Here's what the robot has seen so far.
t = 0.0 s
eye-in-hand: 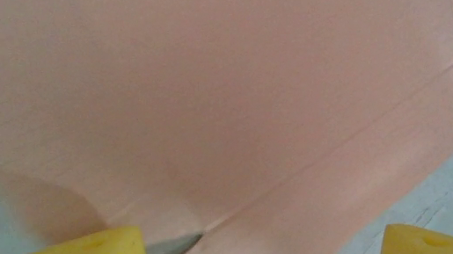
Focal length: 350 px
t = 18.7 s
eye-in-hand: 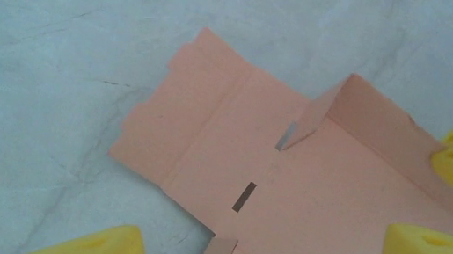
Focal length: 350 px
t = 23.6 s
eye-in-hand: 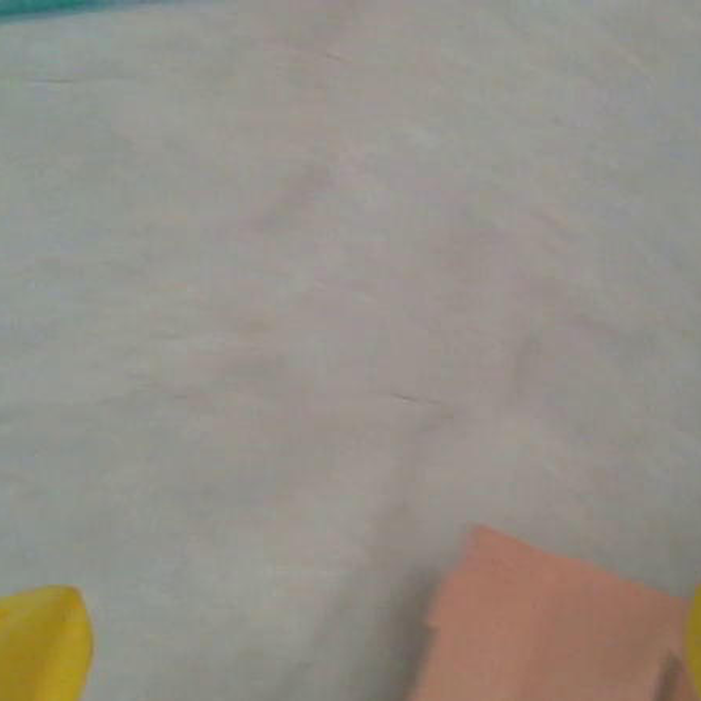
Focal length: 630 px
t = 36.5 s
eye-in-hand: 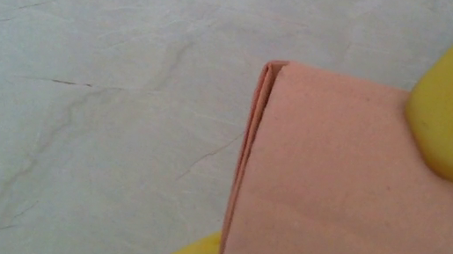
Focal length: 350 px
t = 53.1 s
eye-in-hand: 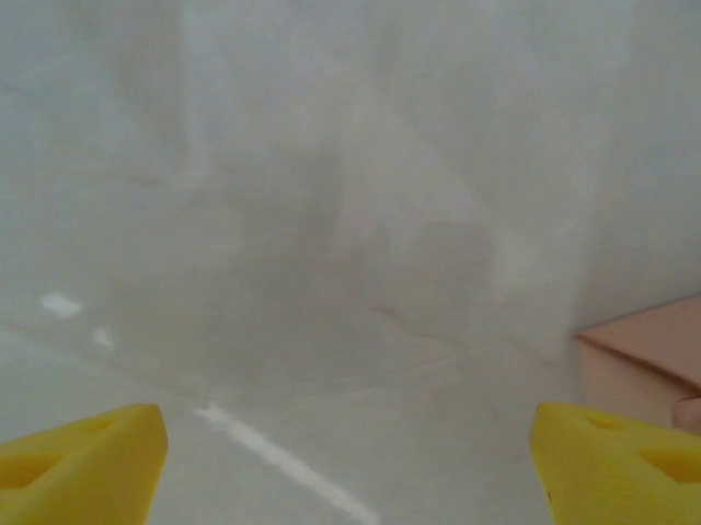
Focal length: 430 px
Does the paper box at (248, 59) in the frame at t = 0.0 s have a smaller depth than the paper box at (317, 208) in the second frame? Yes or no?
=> yes
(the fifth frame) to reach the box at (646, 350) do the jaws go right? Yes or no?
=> yes
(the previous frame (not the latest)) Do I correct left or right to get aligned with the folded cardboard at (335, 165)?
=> right
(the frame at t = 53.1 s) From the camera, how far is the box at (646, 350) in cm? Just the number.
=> 13
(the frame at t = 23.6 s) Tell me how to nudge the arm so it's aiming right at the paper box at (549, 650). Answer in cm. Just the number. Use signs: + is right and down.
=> (6, 12)
